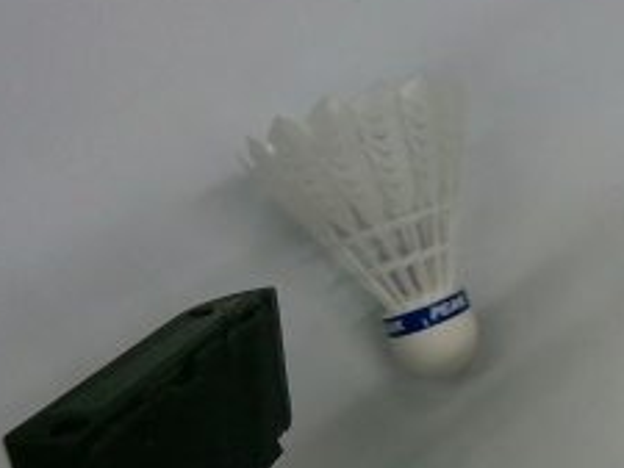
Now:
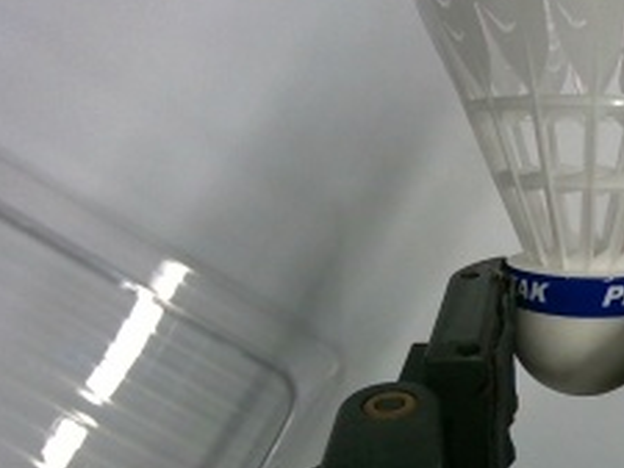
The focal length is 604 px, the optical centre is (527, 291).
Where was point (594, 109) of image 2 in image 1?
moved
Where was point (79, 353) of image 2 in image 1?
out of view
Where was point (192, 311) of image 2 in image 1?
out of view
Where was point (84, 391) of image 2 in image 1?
out of view
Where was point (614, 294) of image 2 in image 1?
moved
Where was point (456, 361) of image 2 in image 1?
on the gripper
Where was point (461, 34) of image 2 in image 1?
moved
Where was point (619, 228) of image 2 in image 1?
moved
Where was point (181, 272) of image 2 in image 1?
out of view
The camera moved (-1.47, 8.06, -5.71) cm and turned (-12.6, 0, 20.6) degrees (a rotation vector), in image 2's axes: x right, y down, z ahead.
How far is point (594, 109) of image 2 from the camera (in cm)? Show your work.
Match in image 1: it moved, so can't triangulate
Estimated depth ≈ 7.5 cm
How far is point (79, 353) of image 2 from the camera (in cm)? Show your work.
Match in image 1: out of view, so can't triangulate
Estimated depth ≈ 22.9 cm
